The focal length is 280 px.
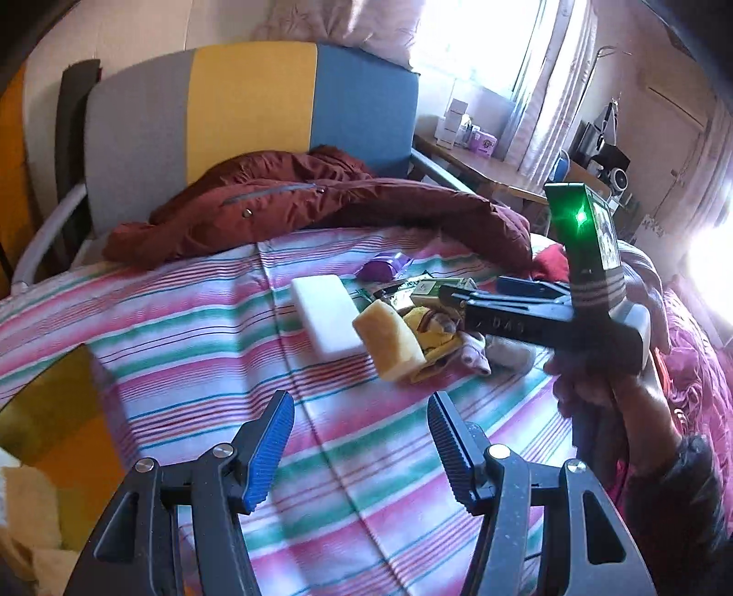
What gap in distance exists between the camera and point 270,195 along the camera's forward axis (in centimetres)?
33.3

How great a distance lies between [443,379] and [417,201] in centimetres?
27.6

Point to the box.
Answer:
[60,413]

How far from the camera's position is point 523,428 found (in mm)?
253

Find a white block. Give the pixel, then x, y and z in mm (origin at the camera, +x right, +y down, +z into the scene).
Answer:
[328,317], at (-31, -3, 269)

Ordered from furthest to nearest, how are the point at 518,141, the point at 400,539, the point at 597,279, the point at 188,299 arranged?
1. the point at 518,141
2. the point at 188,299
3. the point at 400,539
4. the point at 597,279

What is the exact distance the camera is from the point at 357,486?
19.0cm

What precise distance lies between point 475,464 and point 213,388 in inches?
8.72

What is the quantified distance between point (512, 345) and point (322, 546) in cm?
27.1

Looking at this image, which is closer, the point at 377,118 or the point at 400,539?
the point at 400,539

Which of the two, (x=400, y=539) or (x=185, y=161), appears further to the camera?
(x=185, y=161)

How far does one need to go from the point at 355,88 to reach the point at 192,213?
28.92 inches

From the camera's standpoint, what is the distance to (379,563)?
0.15 m

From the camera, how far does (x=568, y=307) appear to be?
0.454ft

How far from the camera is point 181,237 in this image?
273mm

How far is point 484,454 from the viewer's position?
0.07 meters

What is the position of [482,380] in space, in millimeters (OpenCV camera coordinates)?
(136, 67, 289)

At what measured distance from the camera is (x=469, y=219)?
0.43m

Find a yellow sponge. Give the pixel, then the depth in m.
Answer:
(390,342), 0.203 m

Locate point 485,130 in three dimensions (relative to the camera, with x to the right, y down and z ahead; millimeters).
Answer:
(675, -1027, 1163)
